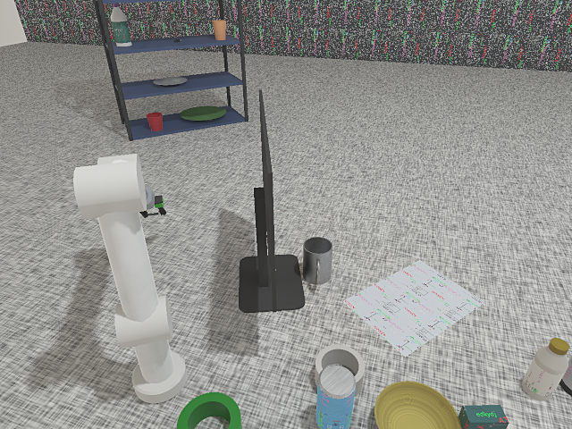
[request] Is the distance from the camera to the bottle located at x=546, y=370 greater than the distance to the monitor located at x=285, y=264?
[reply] no
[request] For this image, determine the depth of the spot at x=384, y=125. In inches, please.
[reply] approx. 84.3 inches
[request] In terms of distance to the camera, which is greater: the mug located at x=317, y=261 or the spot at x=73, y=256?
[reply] the spot at x=73, y=256
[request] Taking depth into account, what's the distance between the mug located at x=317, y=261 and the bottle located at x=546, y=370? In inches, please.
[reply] approx. 20.5 inches
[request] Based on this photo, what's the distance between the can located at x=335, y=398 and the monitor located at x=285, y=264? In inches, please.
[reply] approx. 20.0 inches
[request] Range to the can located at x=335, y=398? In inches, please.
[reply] approx. 26.5 inches
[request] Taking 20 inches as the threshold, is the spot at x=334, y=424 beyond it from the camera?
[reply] yes
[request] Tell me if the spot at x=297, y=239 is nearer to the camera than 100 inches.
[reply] yes
